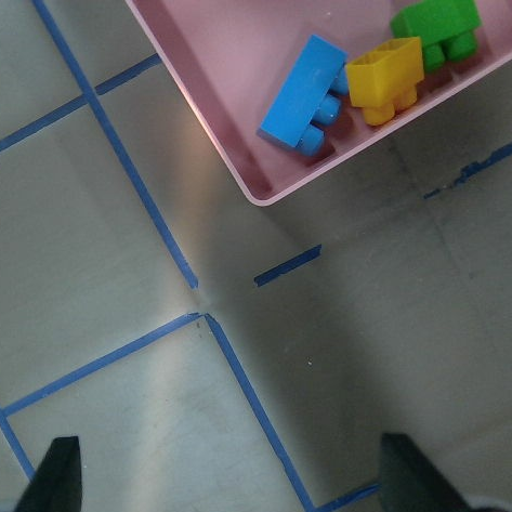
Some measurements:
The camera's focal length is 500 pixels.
how far to the blue block from the fingertips

approximately 0.368 m

